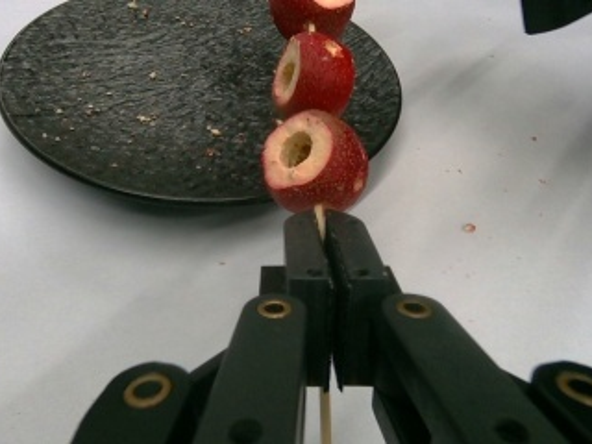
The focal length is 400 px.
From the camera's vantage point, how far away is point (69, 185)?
0.179 metres

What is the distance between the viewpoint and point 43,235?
0.162m

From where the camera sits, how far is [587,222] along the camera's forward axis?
211 millimetres

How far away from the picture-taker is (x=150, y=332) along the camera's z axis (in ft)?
0.472

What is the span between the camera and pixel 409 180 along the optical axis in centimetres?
21.3

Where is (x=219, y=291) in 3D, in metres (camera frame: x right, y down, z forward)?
(-0.031, 0.027, 0.158)

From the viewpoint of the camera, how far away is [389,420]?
0.232ft

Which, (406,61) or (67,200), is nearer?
(67,200)

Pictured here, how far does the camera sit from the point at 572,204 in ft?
0.714

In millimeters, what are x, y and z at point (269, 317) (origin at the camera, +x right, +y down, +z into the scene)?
(-5, 16, 69)

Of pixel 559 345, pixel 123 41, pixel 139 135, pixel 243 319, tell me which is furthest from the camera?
pixel 123 41

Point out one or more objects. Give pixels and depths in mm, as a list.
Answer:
- skewer (320, 219): 98 mm

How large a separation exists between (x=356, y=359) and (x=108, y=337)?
0.101m

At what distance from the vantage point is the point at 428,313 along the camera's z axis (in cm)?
7.0

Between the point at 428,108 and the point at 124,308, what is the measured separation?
0.212 m

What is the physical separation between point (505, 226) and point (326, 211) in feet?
0.459

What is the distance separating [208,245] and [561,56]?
0.327 m

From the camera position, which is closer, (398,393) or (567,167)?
(398,393)
